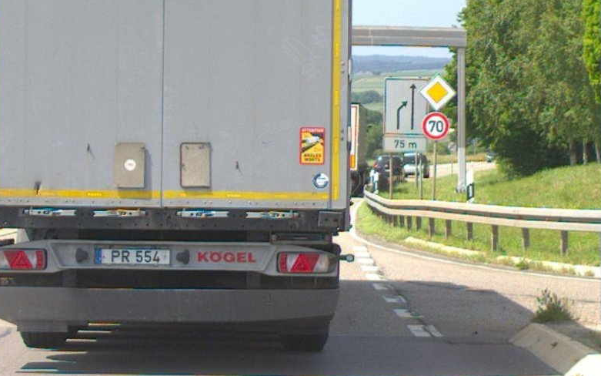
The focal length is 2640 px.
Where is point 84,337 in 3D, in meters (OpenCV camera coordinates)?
(-1.63, 1.11, 19.74)

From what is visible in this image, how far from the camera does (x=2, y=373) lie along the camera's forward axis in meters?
17.9

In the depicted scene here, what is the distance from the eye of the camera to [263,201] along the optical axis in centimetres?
1727

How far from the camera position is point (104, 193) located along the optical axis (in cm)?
1726

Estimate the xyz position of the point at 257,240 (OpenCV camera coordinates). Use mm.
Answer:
(-342, 411, 20844)

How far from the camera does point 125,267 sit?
1754 centimetres

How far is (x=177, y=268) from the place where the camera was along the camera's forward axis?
57.6ft

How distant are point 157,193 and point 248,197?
60 centimetres

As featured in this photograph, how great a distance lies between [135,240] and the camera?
2077 centimetres

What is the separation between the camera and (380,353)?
20.7 metres

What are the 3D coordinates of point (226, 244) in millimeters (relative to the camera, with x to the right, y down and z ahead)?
(-581, 445, 20731)

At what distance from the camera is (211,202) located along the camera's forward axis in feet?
56.7

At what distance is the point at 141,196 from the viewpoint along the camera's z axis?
1729 centimetres
